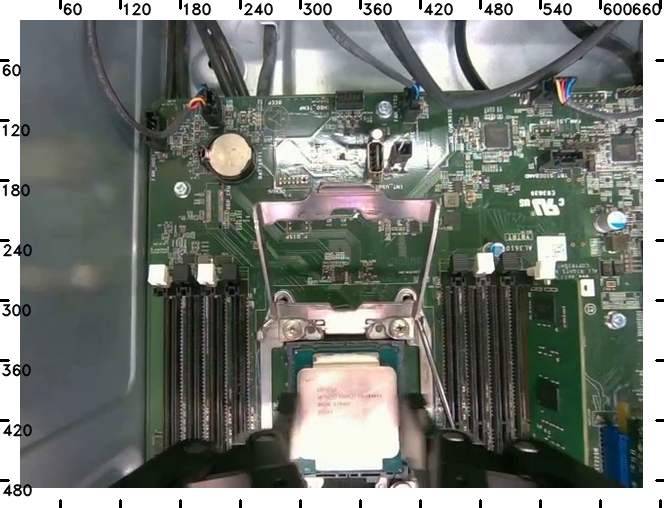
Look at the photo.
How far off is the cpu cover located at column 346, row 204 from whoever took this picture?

6.9 inches from the camera.

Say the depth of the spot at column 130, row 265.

Close to 6.6 inches.

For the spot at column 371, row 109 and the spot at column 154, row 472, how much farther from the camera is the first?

3.5 inches farther.

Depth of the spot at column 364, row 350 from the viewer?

6.6 inches, roughly.

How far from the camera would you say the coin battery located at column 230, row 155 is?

The depth is 6.8 inches.

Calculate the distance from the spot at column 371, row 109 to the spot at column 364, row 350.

I'd say 4.3 inches.

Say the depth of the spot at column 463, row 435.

Roughly 4.3 inches from the viewpoint.

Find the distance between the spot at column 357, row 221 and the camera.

I'd say 6.9 inches.

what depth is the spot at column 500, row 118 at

The camera is 7.0 inches from the spot at column 500, row 118.

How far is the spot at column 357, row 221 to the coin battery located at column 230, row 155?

About 2.5 inches apart.

